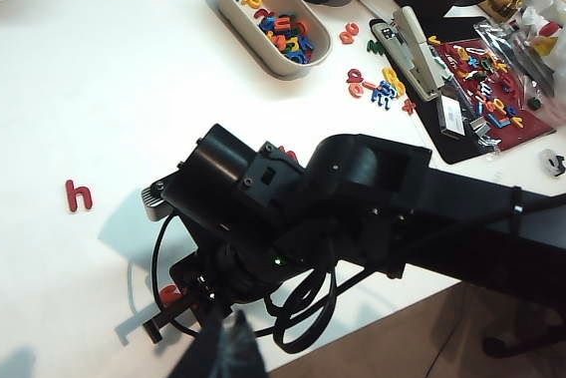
Operator: Robot, how far are your fingertips from the red letter? Tell me briefly.
Robot: About 0.394m from the red letter.
